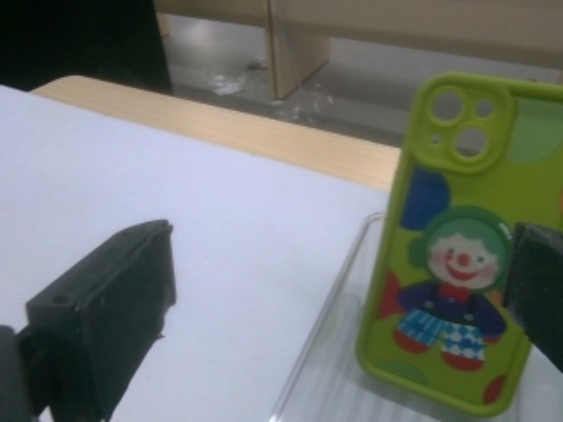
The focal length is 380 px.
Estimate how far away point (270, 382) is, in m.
0.208
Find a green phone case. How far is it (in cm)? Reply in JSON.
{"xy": [481, 236], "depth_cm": 16.9}
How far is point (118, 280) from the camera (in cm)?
6.8
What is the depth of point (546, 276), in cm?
8.2
